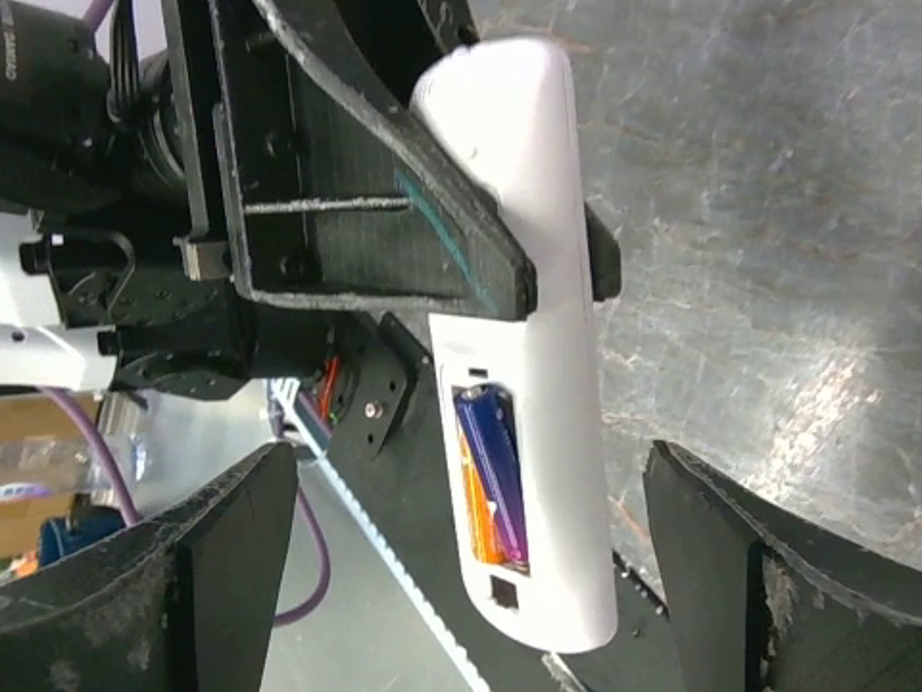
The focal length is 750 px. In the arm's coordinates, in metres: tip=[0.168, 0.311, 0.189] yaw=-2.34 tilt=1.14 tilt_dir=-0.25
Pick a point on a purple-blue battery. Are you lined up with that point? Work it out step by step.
Purple-blue battery: pixel (485, 412)
Going straight down, the gripper lands at: (544, 448)
Error right in the picture ≈ -0.010 m
Error up in the picture ≈ 0.008 m
Picture right, in the arm's axes = (cos(yaw), sin(yaw)) = (cos(-2.34), sin(-2.34)) = (-0.696, -0.718)
Picture up, in the arm's axes = (-sin(yaw), cos(yaw)) = (0.718, -0.696)
Move = error right × picture right + error up × picture up = -0.010 × (-0.696, -0.718) + 0.008 × (0.718, -0.696) = (0.013, 0.002) m
Goal = tip + move = (0.168, 0.311) + (0.013, 0.002) = (0.181, 0.313) m
Length of the move = √(0.013² + 0.002²) = 0.013 m
Lined up (within 0.02 m)? 0.013 < 0.02, so yes
